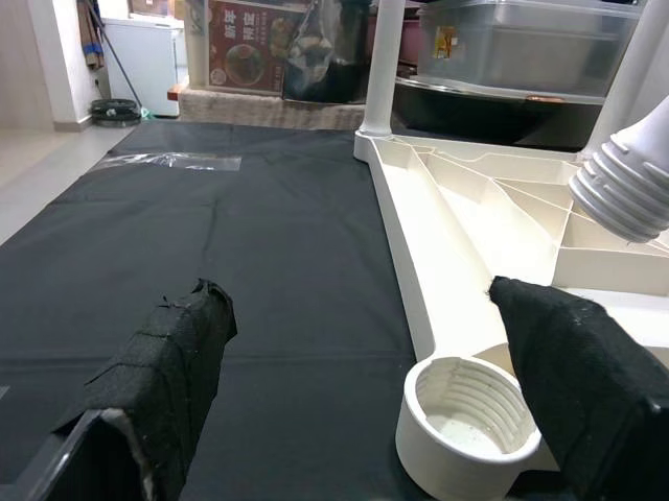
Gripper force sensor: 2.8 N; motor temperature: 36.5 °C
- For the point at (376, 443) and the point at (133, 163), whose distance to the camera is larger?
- The point at (133, 163).
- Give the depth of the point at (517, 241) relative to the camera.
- 378 mm.
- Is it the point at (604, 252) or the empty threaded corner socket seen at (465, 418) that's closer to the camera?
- The empty threaded corner socket seen at (465, 418).
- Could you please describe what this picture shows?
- Two black-wrapped gripper fingers are held over a black cloth-like surface beside a white plastic shelf frame with a round threaded socket, with storage containers and other household items in the background.
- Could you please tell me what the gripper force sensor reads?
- The gripper force sensor reads 2.8 N.
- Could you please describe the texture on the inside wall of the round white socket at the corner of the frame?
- The inside wall has ridges like a screw thread.
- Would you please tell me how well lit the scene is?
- The scene is brightly and clearly lit.
